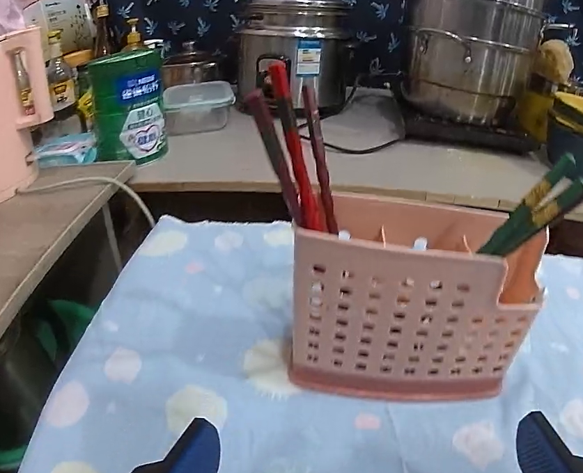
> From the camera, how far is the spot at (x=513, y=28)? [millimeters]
637 millimeters
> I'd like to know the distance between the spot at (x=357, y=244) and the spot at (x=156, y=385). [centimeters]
20.0 centimeters
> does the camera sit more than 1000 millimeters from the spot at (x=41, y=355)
no
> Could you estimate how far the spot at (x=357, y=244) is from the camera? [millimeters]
251 millimeters
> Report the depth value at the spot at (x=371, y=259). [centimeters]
25.6 centimeters
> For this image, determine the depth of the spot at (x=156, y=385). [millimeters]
320 millimeters
